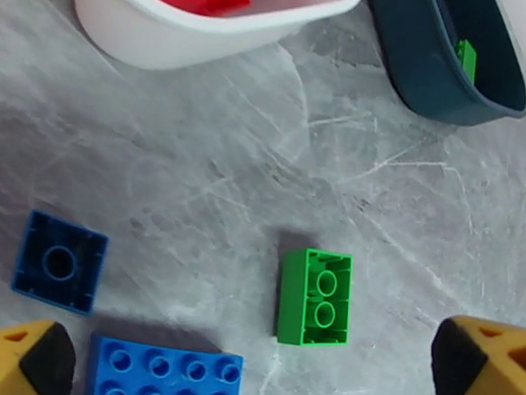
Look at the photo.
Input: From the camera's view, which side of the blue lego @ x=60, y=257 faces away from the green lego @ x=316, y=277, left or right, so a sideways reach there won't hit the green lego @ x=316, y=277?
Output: Left.
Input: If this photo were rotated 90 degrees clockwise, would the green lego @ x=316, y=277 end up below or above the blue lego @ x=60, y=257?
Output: Below.
